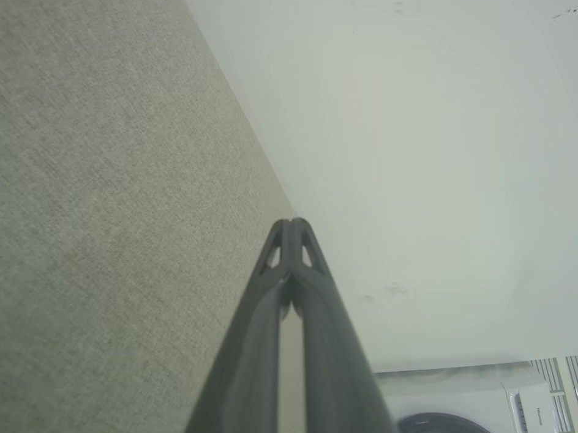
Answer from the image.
The spot at (89,117) and the spot at (375,78): which is further from the camera?
Answer:
The spot at (375,78)
The spot at (125,62) and the spot at (225,40): which is further from the camera?
Answer:
The spot at (225,40)
The spot at (479,59) and the spot at (29,210): which is further from the camera?
Answer:
The spot at (479,59)
I want to know how far the spot at (225,40) is from the spot at (125,62). A rough figure will do. Spell it out.
Answer:
Three hundred ninety-nine millimetres
What distance is the spot at (272,45) from the camera at? A rough figure will do. Spell it out.
Answer:
Five hundred thirty-four millimetres
Please compute the straight-line distance between the spot at (272,45) and the spot at (89,117). A rough figure will do. Spell it out.
Answer:
Four hundred fifty-one millimetres
